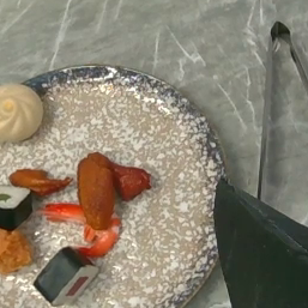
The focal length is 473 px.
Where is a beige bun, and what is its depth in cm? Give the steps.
Pixel: (13, 110)
Endpoints: (13, 83), (13, 141)
Size in pixels = 141 - 83 = 58 px
True size ~ 5.8 cm
Depth = focal length * true size / size in pixels = 473 * 5.8 / 58 = 47.3 cm
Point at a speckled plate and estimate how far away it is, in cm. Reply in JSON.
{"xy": [168, 120], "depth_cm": 45.1}
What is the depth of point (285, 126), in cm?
43.5
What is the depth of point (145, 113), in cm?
46.1
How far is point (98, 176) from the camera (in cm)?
41.4
